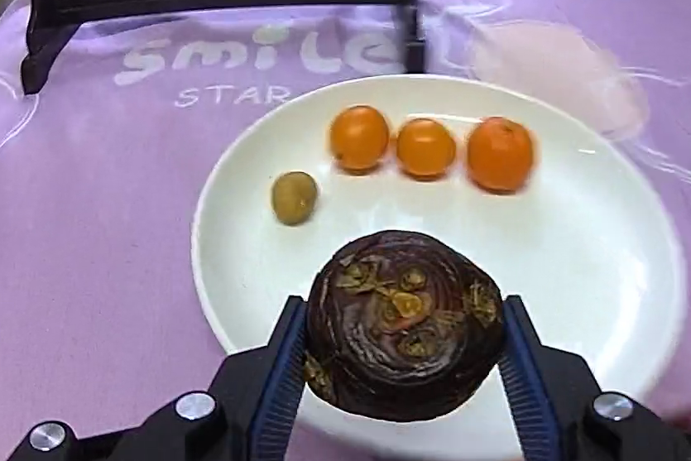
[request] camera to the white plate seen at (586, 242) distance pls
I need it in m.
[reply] 0.287
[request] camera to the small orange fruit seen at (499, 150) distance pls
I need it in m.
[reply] 0.292
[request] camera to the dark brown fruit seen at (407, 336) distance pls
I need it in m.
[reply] 0.101
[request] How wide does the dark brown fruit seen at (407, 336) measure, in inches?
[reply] 1.7
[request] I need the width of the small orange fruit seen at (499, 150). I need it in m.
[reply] 0.040
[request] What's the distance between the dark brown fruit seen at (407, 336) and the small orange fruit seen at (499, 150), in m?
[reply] 0.206
